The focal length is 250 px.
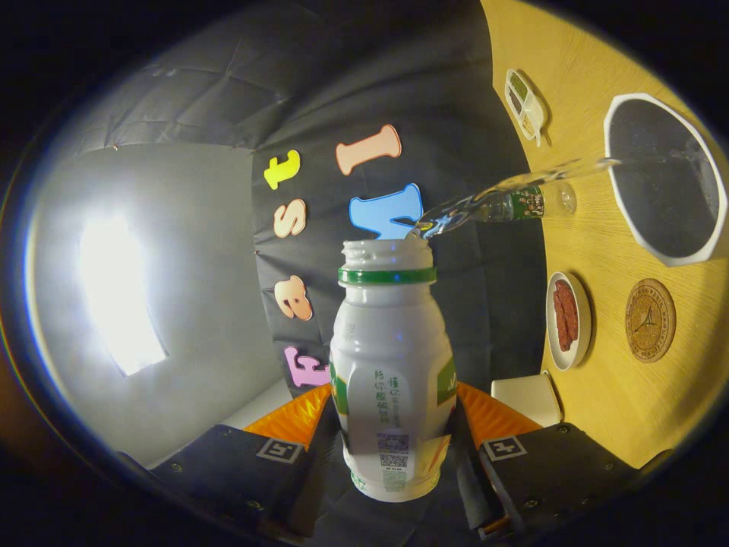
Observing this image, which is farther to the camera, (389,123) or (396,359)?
(389,123)

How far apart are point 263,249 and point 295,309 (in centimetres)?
38.7

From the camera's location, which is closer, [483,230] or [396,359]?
[396,359]

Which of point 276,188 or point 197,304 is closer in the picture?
point 276,188

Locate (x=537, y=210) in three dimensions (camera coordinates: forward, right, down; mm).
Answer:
(312, 266, -118)

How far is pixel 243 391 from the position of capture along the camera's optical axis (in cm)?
164.7

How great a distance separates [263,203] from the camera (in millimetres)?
1118

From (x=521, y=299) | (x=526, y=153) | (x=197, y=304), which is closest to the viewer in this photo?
(x=526, y=153)

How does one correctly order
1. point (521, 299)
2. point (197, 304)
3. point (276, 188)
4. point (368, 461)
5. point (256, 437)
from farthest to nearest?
point (197, 304)
point (276, 188)
point (521, 299)
point (368, 461)
point (256, 437)

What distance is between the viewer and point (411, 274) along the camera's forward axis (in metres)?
0.084

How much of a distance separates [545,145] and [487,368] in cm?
80.1

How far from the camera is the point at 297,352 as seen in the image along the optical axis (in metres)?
1.223

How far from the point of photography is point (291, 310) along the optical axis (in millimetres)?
1188

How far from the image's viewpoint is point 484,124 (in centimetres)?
58.6

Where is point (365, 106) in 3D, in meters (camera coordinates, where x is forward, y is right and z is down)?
(0.717, -0.022, -0.699)

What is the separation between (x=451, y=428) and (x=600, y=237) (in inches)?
12.29

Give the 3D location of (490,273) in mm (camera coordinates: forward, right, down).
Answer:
(695, 386, -4)

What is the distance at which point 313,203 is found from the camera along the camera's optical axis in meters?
0.969

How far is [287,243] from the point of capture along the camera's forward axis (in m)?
1.098

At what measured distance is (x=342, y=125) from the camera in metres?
0.798

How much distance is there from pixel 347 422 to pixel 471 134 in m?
0.855

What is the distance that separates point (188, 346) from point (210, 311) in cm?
32.3

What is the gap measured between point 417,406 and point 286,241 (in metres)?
1.109
